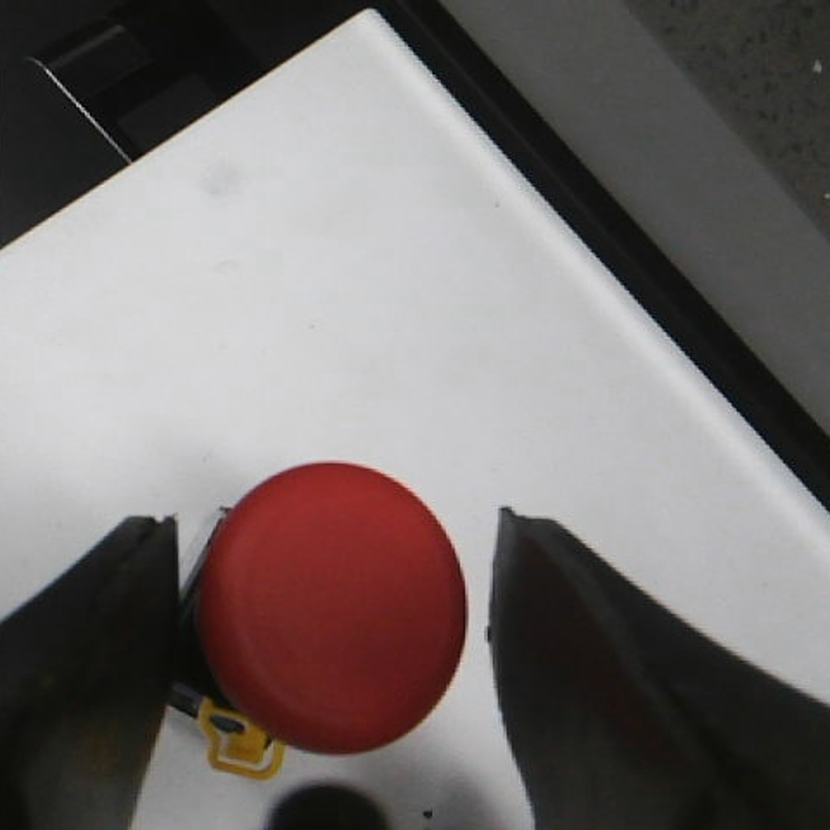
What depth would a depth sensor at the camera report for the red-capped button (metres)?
0.12 meters
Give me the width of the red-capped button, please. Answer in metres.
0.04 meters
